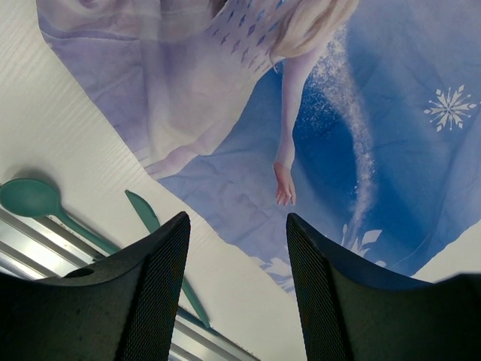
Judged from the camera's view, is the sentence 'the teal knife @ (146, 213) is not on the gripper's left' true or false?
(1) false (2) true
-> 1
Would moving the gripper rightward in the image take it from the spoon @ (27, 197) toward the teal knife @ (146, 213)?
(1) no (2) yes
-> 2
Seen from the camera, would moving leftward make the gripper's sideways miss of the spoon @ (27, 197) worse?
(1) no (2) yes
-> 1
